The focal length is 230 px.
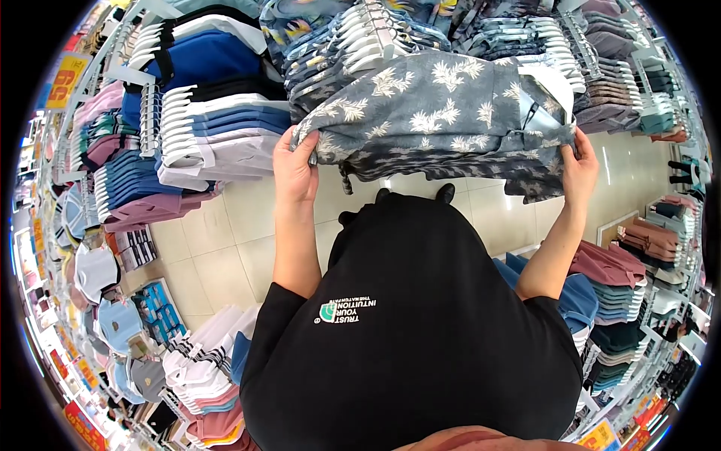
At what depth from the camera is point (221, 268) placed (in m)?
1.829

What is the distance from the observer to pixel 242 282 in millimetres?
1782

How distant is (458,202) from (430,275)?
4.526 ft

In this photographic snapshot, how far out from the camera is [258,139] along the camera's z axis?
495 mm

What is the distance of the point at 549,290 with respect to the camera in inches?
12.86

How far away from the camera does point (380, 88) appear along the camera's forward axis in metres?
0.259

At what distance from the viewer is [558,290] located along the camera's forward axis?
329 mm

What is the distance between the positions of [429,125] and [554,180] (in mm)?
303

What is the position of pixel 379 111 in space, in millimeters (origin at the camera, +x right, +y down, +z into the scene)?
(17, -166, 279)

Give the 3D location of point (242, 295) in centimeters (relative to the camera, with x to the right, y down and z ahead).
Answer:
(-111.4, 53.9, 181.2)

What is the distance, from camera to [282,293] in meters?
0.392

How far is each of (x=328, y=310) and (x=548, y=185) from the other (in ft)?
1.630

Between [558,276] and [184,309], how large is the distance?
2.732m

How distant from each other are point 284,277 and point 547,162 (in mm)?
530

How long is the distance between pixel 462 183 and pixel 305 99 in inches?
51.21

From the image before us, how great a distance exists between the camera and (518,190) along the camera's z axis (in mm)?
513

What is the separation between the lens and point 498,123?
285 millimetres

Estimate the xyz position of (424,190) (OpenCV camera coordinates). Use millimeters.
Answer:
(407, -316, 1596)
